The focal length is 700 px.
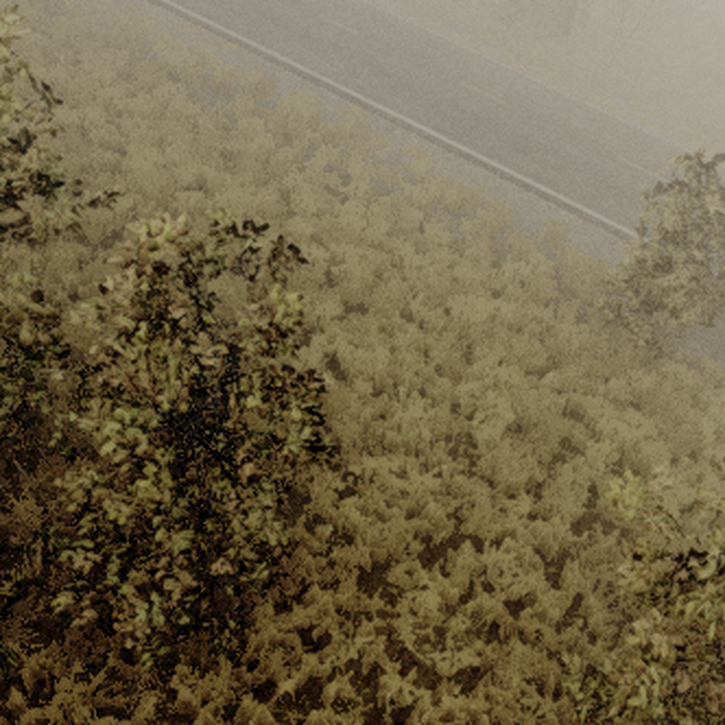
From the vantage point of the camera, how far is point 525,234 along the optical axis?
1417cm

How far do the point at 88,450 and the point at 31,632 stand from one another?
213cm

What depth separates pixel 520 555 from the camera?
810cm

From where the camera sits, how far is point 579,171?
1667 centimetres

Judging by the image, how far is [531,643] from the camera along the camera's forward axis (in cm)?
725

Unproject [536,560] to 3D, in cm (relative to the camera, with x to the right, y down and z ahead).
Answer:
(211, 236, 806)

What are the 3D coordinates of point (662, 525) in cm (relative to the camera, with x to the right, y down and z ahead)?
(212, 114, 459)

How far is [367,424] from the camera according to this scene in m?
9.36

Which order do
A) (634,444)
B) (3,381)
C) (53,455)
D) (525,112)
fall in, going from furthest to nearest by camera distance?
(525,112) > (634,444) > (53,455) > (3,381)

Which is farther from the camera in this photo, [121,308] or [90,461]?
[90,461]

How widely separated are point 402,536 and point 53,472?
371cm

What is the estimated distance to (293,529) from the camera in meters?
7.84

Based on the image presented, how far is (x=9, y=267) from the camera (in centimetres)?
1033

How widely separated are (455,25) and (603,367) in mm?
19103

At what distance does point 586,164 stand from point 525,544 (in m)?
12.0

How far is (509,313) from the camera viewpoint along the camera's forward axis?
36.9 ft

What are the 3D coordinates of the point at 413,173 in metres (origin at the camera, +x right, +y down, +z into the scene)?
(1.21, -4.00, 14.92)

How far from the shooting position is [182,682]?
667 centimetres

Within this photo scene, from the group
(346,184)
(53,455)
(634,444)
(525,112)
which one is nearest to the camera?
(53,455)

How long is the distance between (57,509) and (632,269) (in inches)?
326

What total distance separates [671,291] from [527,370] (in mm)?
2745

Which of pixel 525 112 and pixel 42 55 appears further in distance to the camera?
pixel 525 112

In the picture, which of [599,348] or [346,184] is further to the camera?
[346,184]
